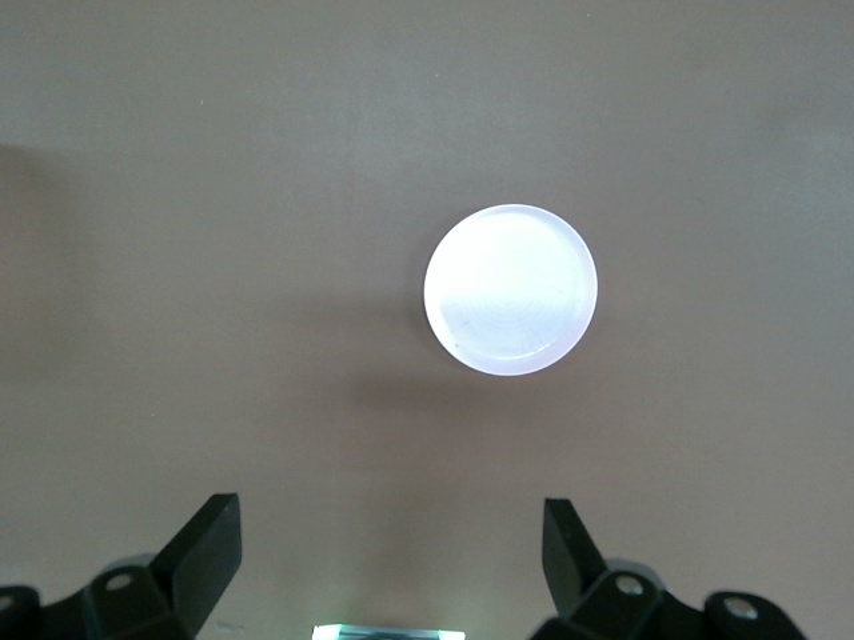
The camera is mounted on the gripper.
[request] Before grasping the white plate seen at (x=511, y=287), what lateral and vertical alignment move is needed?
[reply] right by 104 mm / up by 51 mm
[request] How far is the white plate seen at (x=511, y=287) beyond where the jaws currently end, along the gripper axis?
[reply] approx. 410 mm
